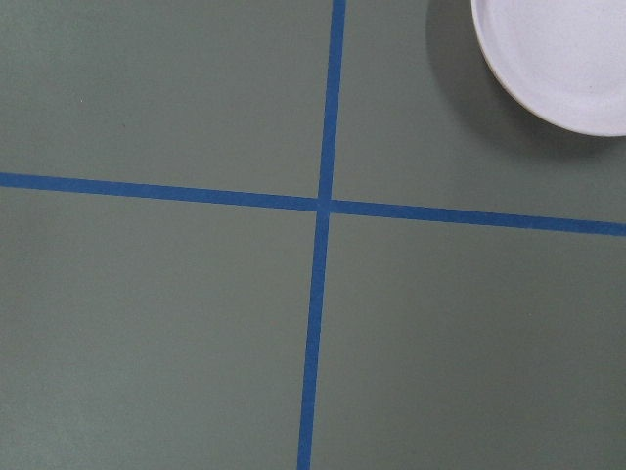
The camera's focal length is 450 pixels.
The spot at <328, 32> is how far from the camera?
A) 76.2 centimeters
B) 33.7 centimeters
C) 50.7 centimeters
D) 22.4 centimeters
B

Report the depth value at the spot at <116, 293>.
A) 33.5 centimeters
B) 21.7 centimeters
A

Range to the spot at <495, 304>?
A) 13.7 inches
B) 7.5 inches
A

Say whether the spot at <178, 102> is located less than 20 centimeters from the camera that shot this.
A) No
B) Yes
A

